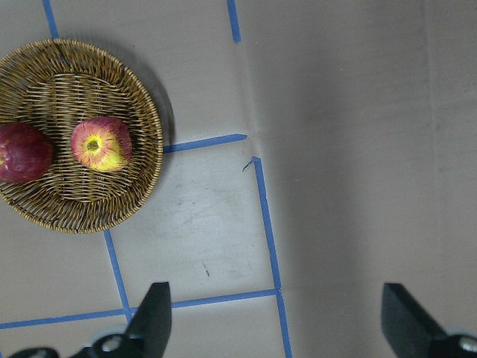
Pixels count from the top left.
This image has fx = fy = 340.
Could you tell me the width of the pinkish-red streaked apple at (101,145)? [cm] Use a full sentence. A grasp on the pinkish-red streaked apple at (101,145) requires a jaw opening of about 7.2 centimetres.
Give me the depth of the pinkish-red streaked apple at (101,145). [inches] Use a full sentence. The pinkish-red streaked apple at (101,145) has a depth from the camera of 16.8 inches.
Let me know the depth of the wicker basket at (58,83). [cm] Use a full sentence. The camera is separated from the wicker basket at (58,83) by 47.0 centimetres.
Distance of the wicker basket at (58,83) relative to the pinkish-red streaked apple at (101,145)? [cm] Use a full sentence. The vector from the pinkish-red streaked apple at (101,145) to the wicker basket at (58,83) has a length of 12.6 centimetres.
